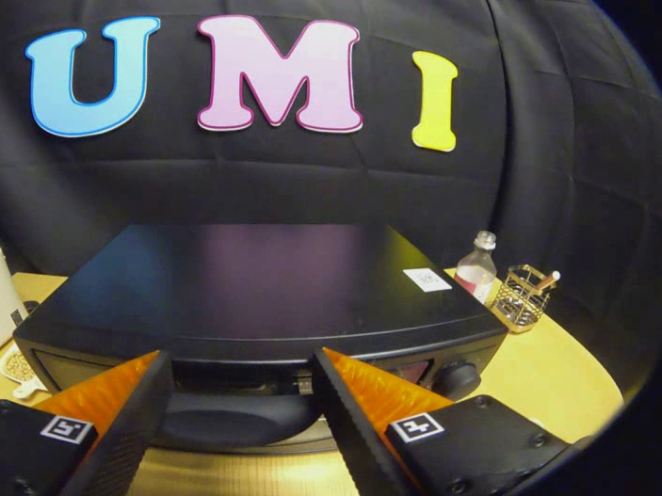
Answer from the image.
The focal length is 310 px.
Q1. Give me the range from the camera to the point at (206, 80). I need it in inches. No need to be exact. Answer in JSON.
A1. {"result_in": 20}

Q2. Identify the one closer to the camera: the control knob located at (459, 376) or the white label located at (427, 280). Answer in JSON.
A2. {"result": "control knob"}

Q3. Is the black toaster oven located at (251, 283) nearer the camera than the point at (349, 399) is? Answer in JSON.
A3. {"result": false}

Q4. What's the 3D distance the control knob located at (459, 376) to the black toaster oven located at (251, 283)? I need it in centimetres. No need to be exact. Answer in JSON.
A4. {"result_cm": 17}

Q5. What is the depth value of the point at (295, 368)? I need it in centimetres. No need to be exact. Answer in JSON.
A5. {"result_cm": 15}

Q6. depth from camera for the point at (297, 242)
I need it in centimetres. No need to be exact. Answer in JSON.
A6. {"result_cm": 30}

